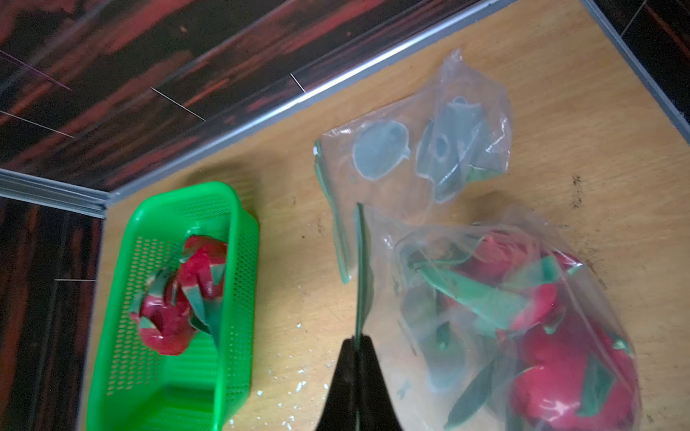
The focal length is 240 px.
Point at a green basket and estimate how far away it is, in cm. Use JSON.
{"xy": [246, 280], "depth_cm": 40.3}
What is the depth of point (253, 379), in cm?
39.9
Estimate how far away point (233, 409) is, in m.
0.347
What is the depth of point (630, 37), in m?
0.353
